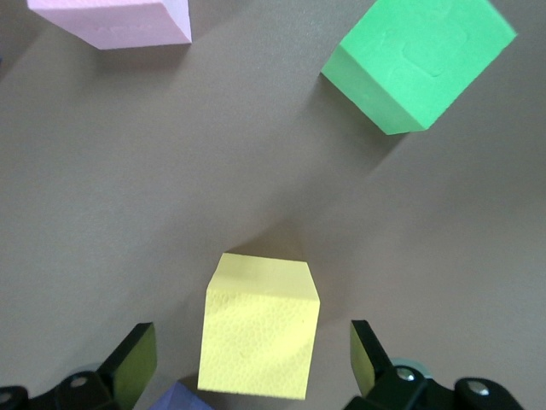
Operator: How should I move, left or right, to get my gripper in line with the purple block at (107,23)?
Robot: Left, I think.
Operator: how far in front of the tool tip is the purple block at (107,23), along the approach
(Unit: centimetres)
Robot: Approx. 2.4cm.
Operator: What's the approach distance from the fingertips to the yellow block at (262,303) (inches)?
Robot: 0.7in from the fingertips.
